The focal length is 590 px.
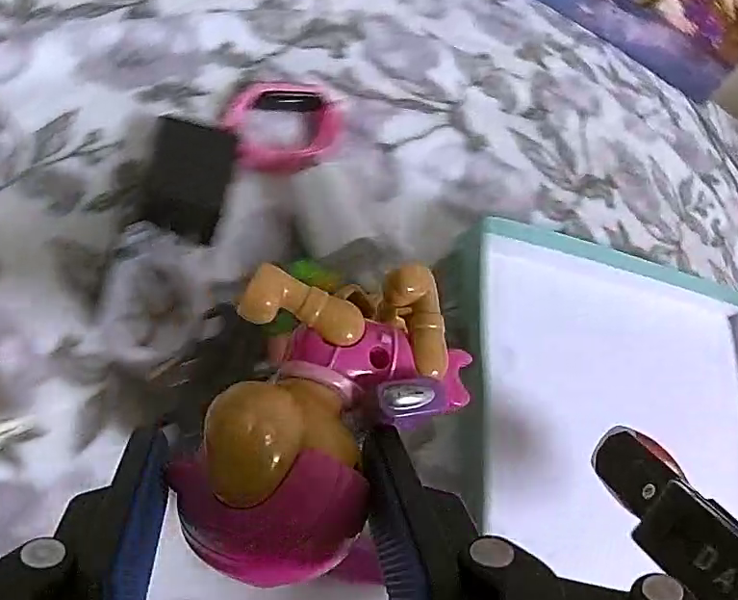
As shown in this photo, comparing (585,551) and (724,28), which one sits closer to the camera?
(585,551)

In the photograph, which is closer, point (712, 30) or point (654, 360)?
point (654, 360)

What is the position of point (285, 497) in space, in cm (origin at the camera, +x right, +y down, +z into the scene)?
(-1.3, 3.3, 9.3)

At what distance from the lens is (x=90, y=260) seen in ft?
0.78

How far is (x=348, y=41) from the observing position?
1.134 feet

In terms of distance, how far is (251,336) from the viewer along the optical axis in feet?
0.69

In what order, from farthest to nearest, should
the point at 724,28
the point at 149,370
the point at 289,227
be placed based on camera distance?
the point at 724,28 > the point at 289,227 > the point at 149,370

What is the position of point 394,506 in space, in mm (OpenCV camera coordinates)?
(5, 34, 93)

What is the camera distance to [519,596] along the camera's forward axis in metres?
0.07

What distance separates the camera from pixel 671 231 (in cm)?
42.6

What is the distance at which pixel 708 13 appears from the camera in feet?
1.49

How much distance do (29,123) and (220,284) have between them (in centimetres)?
12.8

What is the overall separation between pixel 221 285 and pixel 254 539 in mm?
181

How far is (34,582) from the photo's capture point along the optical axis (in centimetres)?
6.2

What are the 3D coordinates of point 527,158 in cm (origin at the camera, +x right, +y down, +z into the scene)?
(10.8, -9.2, 37.8)

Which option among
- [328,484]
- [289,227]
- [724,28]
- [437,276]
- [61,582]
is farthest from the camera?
[724,28]

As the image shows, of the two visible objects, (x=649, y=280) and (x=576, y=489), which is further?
(x=649, y=280)

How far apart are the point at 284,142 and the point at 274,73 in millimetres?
49

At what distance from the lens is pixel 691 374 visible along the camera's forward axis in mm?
374

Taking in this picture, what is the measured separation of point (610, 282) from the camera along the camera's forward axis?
14.34 inches

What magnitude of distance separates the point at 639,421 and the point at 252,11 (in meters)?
0.34

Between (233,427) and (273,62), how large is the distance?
0.28 m
